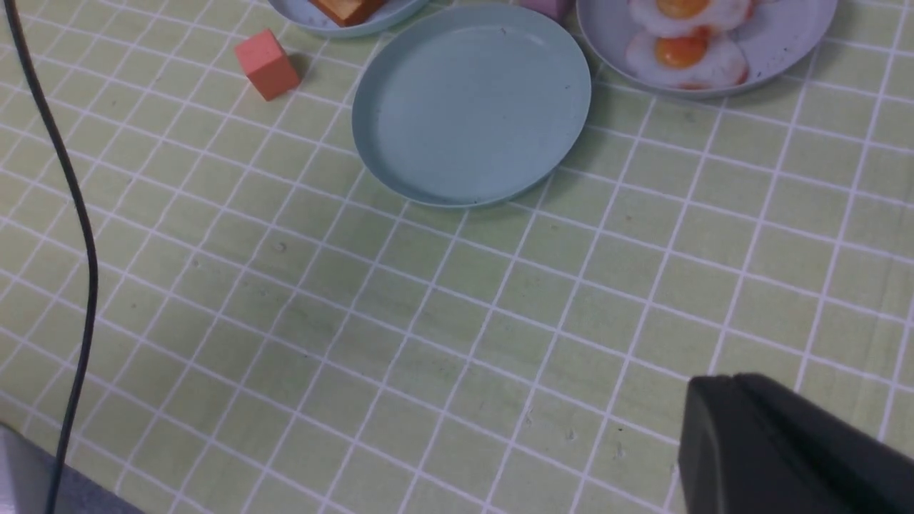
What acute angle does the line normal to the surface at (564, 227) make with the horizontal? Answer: approximately 90°
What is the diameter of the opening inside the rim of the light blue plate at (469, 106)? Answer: approximately 17.5cm
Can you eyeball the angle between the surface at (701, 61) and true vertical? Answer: approximately 87°
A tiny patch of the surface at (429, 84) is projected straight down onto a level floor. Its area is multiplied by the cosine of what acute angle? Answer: approximately 2°
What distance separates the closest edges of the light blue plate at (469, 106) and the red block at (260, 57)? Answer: approximately 6.5cm
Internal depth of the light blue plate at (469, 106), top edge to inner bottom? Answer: approximately 1.5cm
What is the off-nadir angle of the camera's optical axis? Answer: approximately 28°
